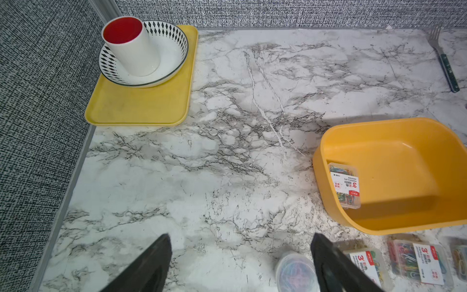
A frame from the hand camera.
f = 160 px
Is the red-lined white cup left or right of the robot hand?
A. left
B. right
A. left
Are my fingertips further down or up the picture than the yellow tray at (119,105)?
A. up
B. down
B. down
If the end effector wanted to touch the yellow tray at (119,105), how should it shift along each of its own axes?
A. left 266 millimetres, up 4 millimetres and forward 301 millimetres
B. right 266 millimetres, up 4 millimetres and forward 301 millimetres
A. left 266 millimetres, up 4 millimetres and forward 301 millimetres
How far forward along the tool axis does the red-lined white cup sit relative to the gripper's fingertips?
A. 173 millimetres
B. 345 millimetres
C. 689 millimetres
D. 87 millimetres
B. 345 millimetres
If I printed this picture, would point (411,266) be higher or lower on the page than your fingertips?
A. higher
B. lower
B. lower
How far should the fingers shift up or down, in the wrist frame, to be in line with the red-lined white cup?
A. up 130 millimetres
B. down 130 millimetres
A. up 130 millimetres
